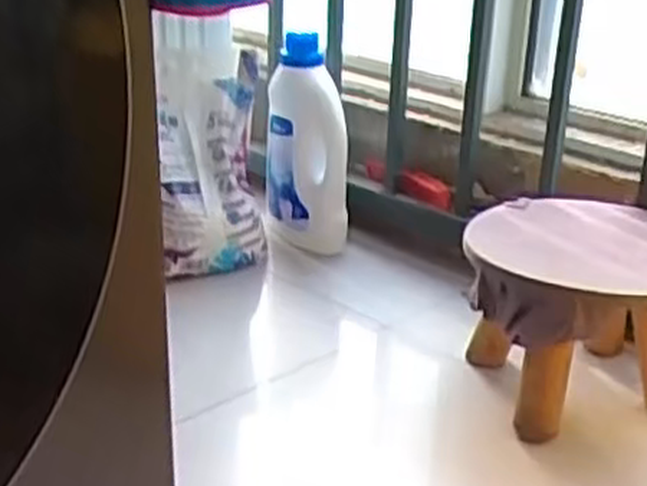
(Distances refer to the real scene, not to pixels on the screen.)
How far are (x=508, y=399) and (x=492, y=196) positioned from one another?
0.35 m

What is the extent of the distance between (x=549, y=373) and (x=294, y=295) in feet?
1.49

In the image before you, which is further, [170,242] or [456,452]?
[170,242]

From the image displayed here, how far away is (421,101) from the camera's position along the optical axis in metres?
1.35

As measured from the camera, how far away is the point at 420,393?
3.586 ft

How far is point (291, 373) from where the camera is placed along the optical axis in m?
1.26

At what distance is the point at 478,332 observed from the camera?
1058 millimetres

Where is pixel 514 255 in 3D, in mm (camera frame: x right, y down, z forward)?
(186, 12, 895)

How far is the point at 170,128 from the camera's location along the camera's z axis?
4.015 feet

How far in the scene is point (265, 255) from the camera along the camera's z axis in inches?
53.07

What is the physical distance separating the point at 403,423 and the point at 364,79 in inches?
22.85

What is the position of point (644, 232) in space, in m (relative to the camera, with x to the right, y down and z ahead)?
(0.342, -0.012, 0.974)

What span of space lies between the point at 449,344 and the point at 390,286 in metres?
0.15

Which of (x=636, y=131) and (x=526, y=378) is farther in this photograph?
(x=636, y=131)

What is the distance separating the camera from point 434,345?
1.11m

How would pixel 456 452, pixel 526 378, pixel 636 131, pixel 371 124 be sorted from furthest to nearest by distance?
pixel 371 124 > pixel 636 131 > pixel 456 452 > pixel 526 378

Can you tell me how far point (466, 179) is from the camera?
1.27 m

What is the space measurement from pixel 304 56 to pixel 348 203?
225 mm

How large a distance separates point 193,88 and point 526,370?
0.61 meters

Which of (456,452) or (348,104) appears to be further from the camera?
(348,104)

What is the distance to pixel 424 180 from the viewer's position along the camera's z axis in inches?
51.17

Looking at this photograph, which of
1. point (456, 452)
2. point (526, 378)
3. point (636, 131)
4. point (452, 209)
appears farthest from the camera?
point (452, 209)

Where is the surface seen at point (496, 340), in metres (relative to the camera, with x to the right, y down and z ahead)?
(0.199, 0.111, 1.051)
